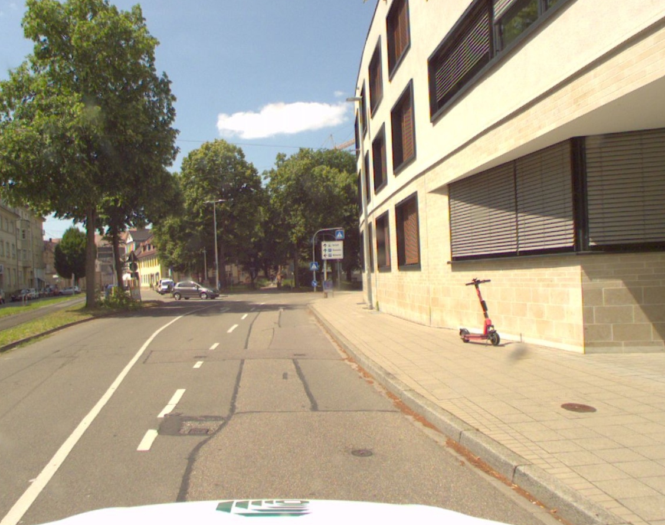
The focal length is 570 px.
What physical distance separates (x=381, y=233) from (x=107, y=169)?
1400 centimetres

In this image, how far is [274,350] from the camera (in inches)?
482

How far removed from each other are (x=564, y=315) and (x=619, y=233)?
1496 millimetres

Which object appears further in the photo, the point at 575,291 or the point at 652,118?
the point at 575,291

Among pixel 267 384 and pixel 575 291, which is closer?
pixel 267 384

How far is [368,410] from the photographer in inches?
260

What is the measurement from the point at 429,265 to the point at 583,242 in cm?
560

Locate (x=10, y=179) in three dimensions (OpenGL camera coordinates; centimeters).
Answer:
(-1483, 380, -2460)

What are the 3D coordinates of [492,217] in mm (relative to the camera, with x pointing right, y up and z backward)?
(3092, 861, -12052)

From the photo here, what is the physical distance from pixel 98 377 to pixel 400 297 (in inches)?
447

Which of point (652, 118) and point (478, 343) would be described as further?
point (478, 343)

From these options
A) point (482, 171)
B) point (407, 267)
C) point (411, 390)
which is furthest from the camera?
point (407, 267)

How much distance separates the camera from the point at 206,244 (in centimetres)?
6256

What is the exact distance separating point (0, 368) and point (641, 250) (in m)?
11.4

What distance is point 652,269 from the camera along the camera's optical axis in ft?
30.9

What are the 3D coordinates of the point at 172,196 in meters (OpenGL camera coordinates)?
(-10.28, 4.14, -35.26)

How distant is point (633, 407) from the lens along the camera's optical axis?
5856 millimetres

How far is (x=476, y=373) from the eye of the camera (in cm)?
797

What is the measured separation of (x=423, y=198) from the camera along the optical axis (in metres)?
15.4

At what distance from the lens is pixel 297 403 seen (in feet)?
23.1

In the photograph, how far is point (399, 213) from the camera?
1884 cm

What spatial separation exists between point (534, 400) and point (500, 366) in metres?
2.20

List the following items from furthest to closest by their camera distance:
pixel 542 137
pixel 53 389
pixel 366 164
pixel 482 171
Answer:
pixel 366 164, pixel 482 171, pixel 542 137, pixel 53 389
